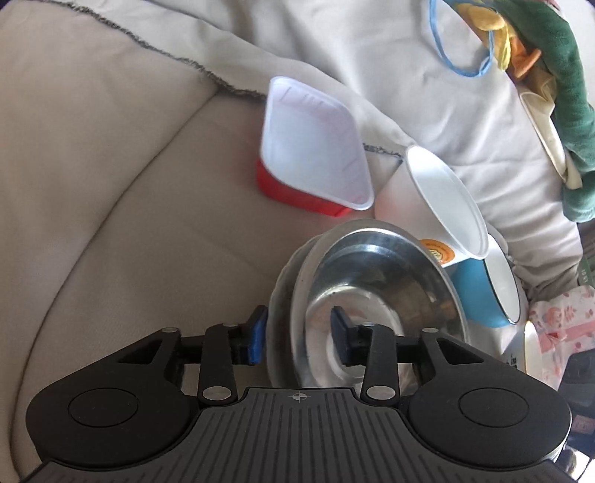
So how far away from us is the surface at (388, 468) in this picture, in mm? 37 mm
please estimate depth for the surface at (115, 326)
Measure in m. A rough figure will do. 0.14 m
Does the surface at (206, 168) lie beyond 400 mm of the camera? no
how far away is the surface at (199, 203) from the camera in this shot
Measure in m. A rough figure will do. 0.22 m
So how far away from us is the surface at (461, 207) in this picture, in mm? 310 mm
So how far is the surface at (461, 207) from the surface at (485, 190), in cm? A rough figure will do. 29 cm
